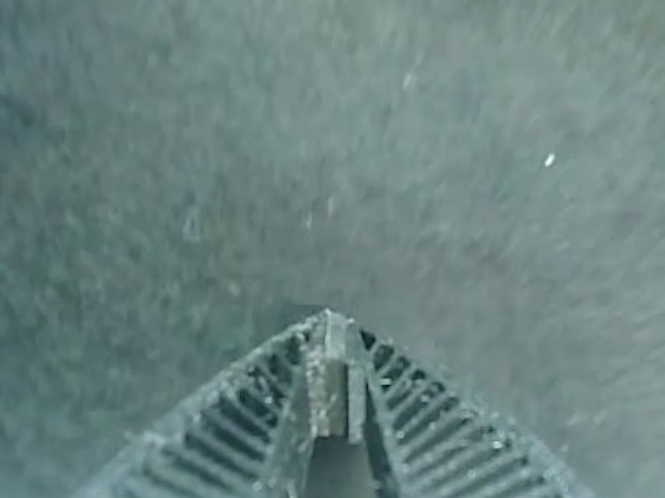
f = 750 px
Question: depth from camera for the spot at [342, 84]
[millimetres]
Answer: 127 mm or so.

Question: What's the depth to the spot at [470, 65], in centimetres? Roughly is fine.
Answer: Close to 13 cm.

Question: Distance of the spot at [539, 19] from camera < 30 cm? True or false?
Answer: True.

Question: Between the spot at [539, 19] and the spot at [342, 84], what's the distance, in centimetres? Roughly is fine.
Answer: Approximately 4 cm.

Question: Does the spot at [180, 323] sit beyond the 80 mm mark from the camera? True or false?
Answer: True.

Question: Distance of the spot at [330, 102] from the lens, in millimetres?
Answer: Depth: 127 mm.

